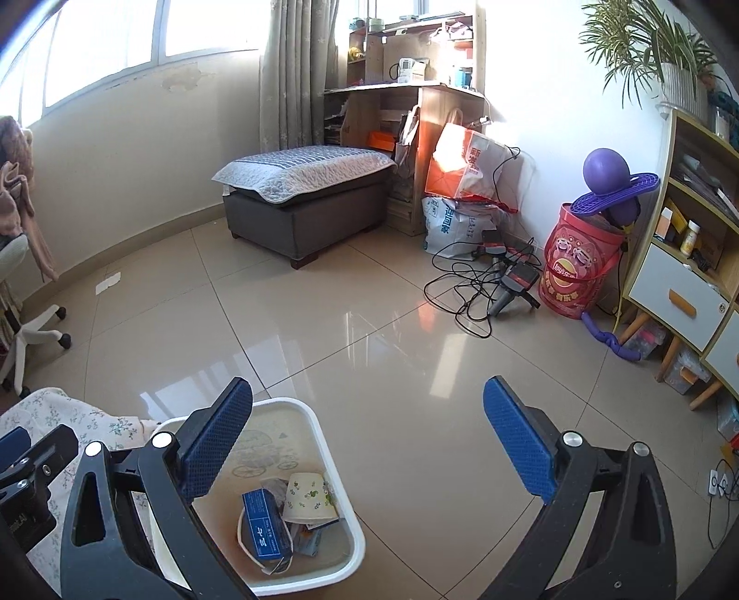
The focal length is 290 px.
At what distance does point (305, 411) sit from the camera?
0.29 metres

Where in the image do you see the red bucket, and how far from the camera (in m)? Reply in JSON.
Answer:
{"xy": [575, 267], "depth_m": 0.720}

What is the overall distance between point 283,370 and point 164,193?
53.23 inches

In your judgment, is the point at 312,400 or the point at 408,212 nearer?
the point at 312,400

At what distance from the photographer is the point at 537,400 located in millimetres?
576

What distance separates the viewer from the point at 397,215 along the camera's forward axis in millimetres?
1263

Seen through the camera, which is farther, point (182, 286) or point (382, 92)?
point (382, 92)

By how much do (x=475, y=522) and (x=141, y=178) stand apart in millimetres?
1937

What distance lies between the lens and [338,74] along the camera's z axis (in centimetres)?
141.6

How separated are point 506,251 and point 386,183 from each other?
23.88 inches

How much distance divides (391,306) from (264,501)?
2.135ft

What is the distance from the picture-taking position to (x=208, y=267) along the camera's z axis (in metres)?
1.04

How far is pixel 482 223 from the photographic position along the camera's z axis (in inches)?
39.87

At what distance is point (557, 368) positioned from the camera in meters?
0.65

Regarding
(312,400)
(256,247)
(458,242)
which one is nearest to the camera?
(312,400)

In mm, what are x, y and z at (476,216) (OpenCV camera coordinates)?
(406, -325, 1002)

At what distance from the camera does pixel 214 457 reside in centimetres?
7.1

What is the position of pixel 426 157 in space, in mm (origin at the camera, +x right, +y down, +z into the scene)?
(229, -594, 1048)
